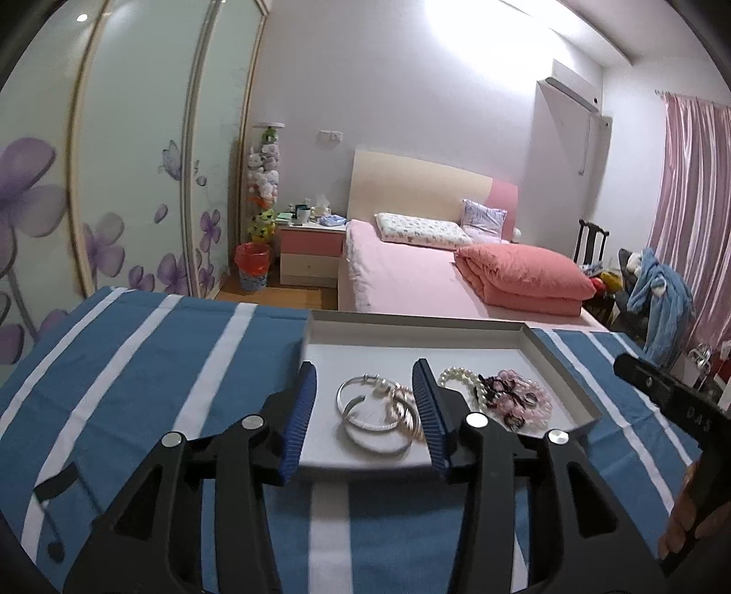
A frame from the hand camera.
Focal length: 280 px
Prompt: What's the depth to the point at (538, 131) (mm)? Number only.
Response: 1914

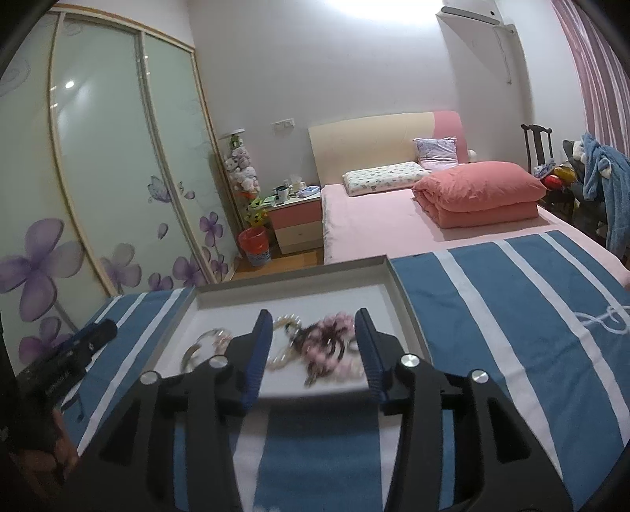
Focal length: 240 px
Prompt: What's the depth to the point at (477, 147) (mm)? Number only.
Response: 1843

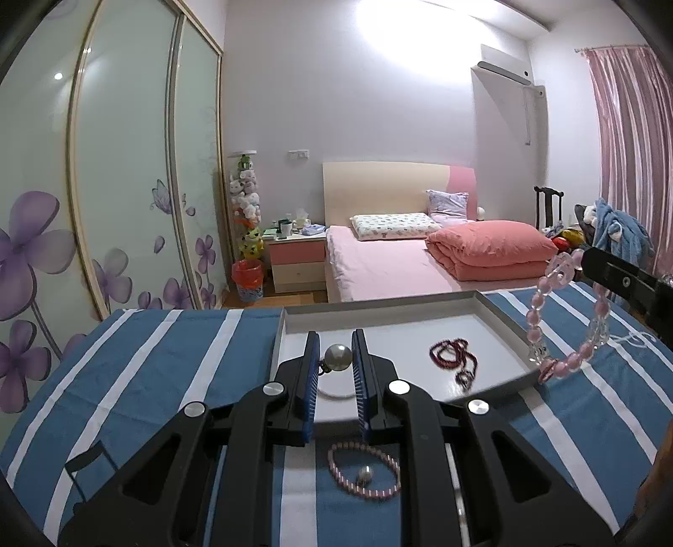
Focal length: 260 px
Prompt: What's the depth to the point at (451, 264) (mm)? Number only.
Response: 1300

